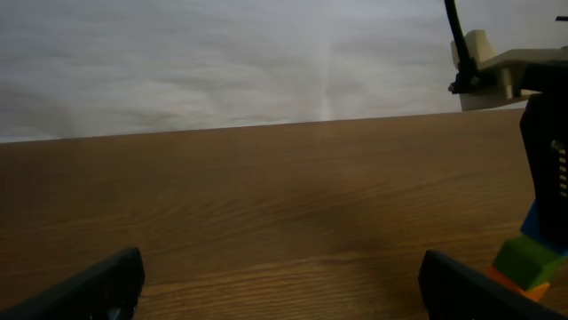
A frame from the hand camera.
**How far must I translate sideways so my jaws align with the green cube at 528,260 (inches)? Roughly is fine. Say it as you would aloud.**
Right: seven inches.

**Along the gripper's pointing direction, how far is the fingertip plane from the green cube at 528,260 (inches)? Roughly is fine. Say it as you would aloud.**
Three inches.

